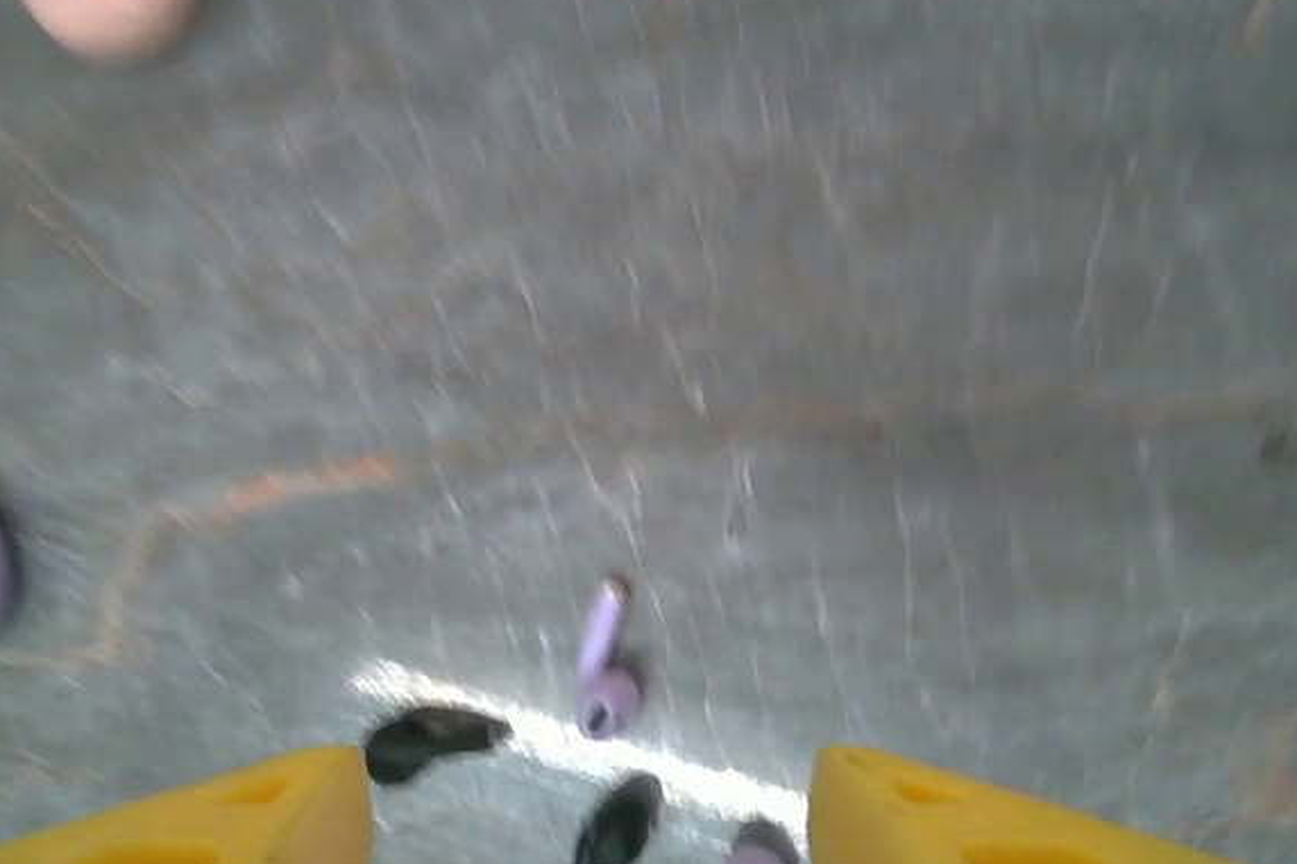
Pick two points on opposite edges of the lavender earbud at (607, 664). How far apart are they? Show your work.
Actual size ≈ 3.2 cm
Opposite edges: (604, 582), (611, 738)
Apparent size = √((611 − 604)² + (738 − 582)²) = 156 px
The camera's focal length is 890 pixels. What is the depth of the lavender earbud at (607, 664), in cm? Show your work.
Distance = focal length × actual size ÷ apparent size = 890 × 3.2 ÷ 156 = 18.3 cm
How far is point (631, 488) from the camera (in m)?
0.192
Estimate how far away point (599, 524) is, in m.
0.195
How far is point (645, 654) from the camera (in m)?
0.192
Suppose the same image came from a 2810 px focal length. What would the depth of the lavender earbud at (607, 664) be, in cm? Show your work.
Distance = focal length × actual size ÷ apparent size = 2810 × 3.2 ÷ 156 = 57.6 cm
